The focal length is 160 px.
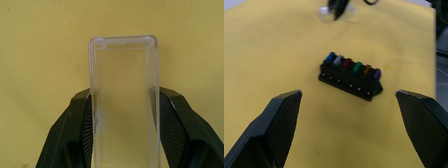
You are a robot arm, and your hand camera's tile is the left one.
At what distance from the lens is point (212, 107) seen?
0.341 feet

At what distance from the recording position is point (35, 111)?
11.5 centimetres

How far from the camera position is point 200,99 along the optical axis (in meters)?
0.10

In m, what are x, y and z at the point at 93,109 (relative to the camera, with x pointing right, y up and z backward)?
(-0.011, -0.015, -0.095)

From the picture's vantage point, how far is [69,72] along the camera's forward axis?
0.11 metres

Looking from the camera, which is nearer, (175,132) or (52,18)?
(175,132)

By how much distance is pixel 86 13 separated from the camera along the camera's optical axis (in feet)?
0.34

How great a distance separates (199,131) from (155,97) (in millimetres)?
31

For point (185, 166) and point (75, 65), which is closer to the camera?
point (185, 166)

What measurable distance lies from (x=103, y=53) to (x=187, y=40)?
0.05 meters

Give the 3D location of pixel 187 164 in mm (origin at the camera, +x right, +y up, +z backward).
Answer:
(29, -31, -63)

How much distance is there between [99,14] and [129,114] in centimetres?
6.8

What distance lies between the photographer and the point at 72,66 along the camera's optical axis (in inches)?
4.29

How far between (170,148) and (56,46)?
0.09 metres

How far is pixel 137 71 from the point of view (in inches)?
3.84

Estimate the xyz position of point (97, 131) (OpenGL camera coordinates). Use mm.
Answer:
(-9, -30, -100)

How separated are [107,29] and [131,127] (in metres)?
0.06

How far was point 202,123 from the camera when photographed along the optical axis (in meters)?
0.07

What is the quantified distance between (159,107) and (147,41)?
4.2 cm

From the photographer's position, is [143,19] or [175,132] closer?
[175,132]

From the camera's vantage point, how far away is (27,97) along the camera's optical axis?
4.52 inches
